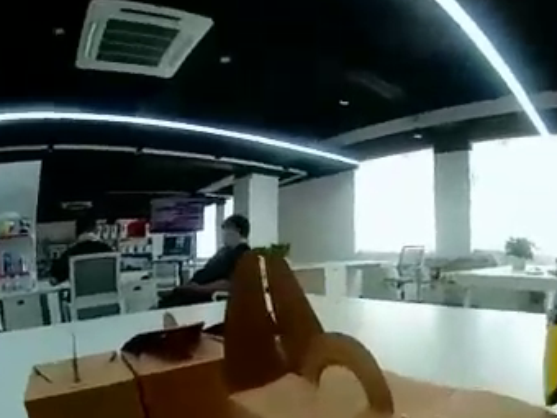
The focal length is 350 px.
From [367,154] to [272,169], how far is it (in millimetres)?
1749

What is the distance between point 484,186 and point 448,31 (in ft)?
8.162

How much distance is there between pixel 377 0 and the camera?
7.271 ft

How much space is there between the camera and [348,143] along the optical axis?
16.666 ft

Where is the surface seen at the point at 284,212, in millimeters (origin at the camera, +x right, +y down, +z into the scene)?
(110, 64, 6729)

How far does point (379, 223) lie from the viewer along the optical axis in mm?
5342

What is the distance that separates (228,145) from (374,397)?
17.639ft

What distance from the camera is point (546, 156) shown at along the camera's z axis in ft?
11.306

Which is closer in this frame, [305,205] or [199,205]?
[199,205]

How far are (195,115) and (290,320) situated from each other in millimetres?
4352

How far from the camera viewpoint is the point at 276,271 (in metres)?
0.210

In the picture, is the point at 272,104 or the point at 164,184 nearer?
the point at 272,104

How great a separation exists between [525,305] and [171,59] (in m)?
3.573

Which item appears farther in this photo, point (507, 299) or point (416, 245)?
point (416, 245)

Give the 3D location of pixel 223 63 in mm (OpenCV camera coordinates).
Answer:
(-614, -1400, 3125)

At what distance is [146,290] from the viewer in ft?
9.916

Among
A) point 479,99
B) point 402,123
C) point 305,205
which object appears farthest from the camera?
point 305,205

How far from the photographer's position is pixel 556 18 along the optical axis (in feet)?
5.825

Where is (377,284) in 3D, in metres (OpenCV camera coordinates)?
(1.423, 1.086, 4.754)

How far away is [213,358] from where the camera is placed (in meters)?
0.263

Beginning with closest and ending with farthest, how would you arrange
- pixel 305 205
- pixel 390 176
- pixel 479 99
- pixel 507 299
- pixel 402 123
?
pixel 507 299 < pixel 479 99 < pixel 402 123 < pixel 390 176 < pixel 305 205

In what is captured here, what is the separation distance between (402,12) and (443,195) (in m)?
3.025

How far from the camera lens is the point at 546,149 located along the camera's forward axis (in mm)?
3459
